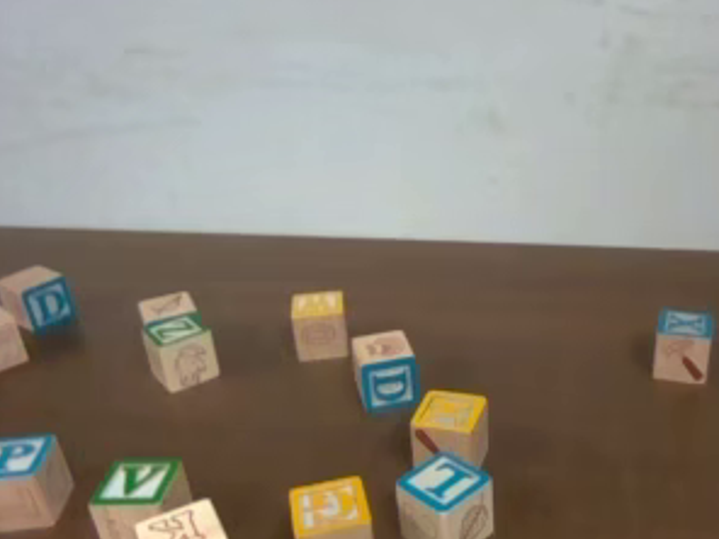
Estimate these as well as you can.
Distance (the surface at <244, 457>, the surface at <210, 168>):
33.0 cm
depth of the surface at <465, 54>:
58.5 cm
which nearer the surface at <163, 372> or the surface at <273, 3>:
the surface at <163, 372>
the surface at <244, 457> vs the surface at <487, 244> nearer:
the surface at <244, 457>
